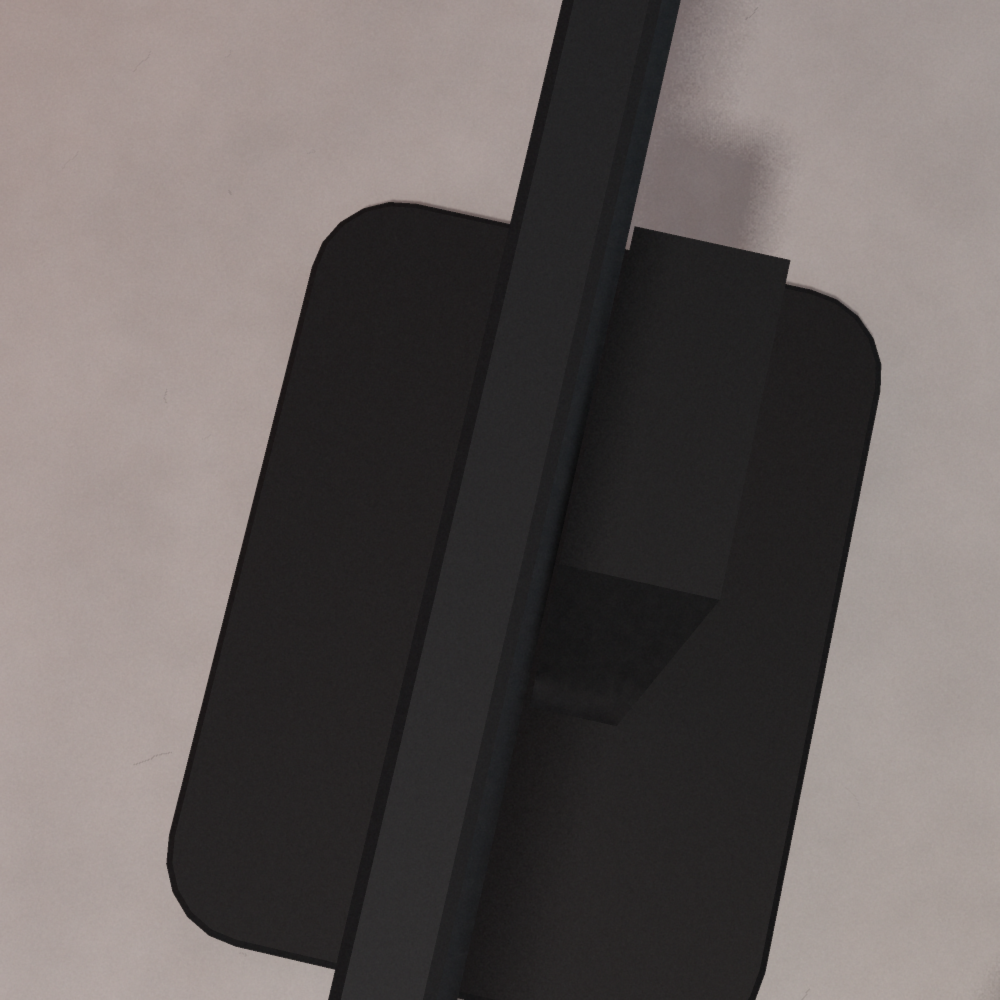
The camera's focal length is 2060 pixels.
Along the camera's viewing axis, the monitor @ (346, 544) is 587 millimetres out.
The point at (156, 803) is at a depth of 584 millimetres.
Relative to the camera, the point at (967, 84) sits at a depth of 623 millimetres.
Looking through the camera, the point at (254, 628) is about 583 millimetres away.
The camera sees the point at (705, 953) at a depth of 567 millimetres.
The point at (967, 84) and the point at (254, 628) sit about 269 millimetres from each other.
Relative to the camera, the point at (869, 344) sits at a depth of 598 millimetres.
